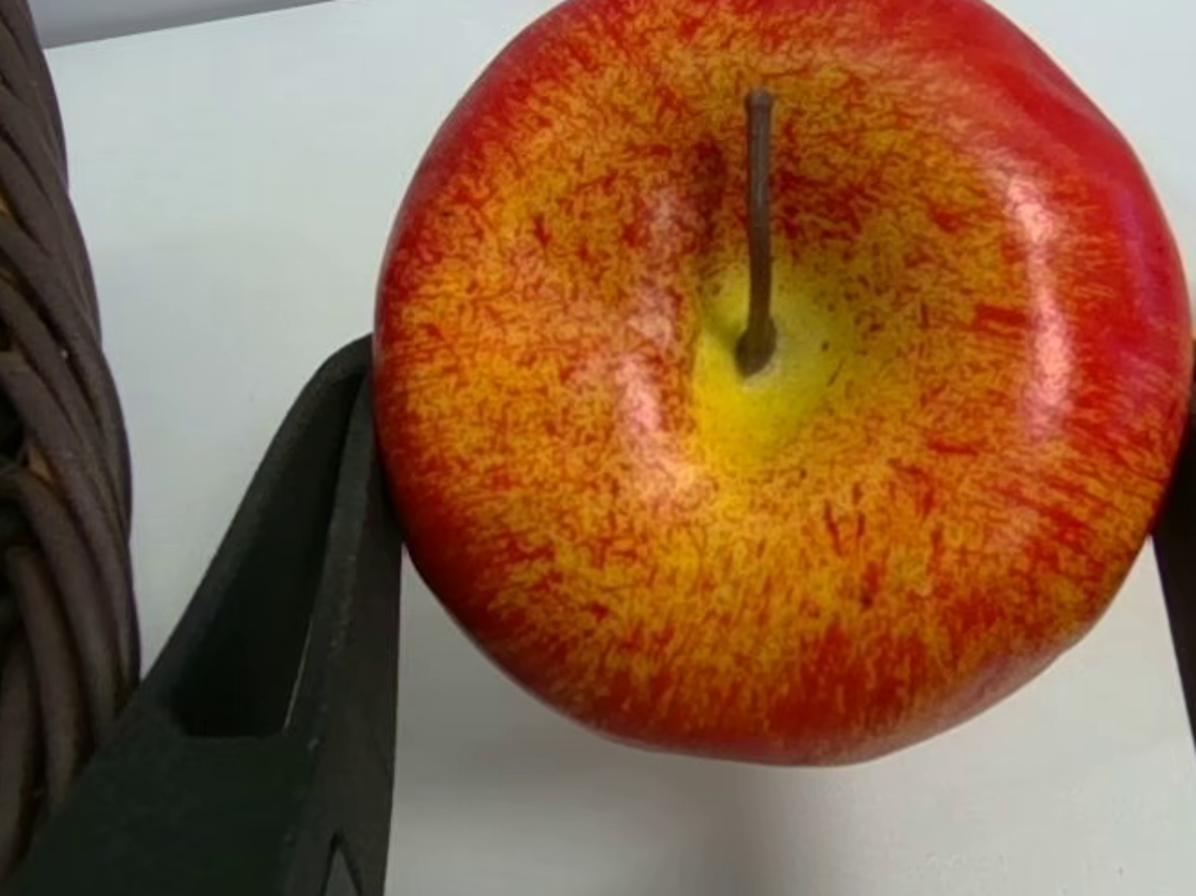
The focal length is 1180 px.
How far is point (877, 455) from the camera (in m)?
0.094
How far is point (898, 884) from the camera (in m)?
0.177
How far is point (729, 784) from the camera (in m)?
0.186
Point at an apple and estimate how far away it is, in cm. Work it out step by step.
Position in the image: (769, 553)
Edge pixels: (375, 351), (1189, 351)
Size in the image = 1189 - 375 = 814 px
Actual size ≈ 6.8 cm
Distance from the camera = focal length × actual size / size in the image = 1180 × 6.8 / 814 = 9.9 cm
